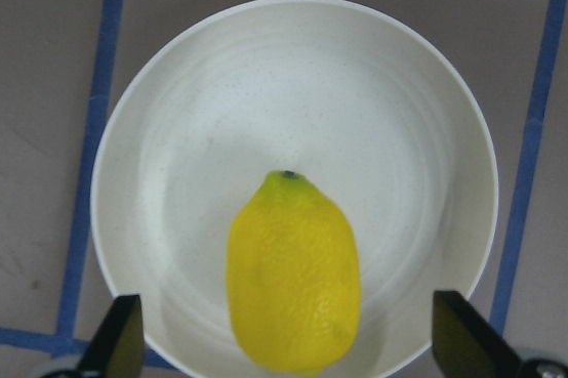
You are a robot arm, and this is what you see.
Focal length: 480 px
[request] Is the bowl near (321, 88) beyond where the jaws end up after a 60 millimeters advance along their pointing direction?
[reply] Yes
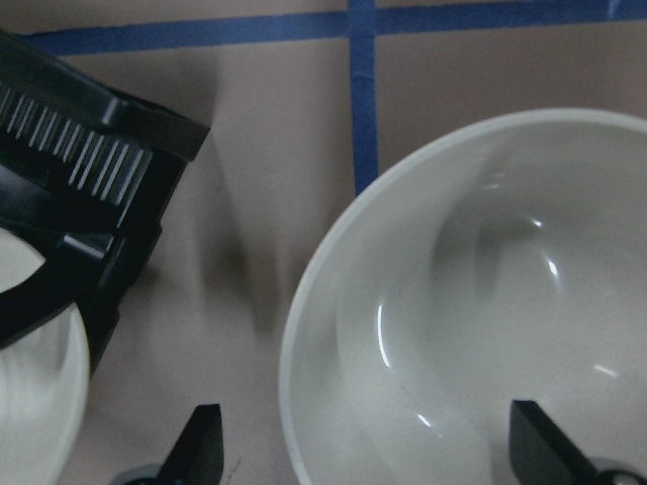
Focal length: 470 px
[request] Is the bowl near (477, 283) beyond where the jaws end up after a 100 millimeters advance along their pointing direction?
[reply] No
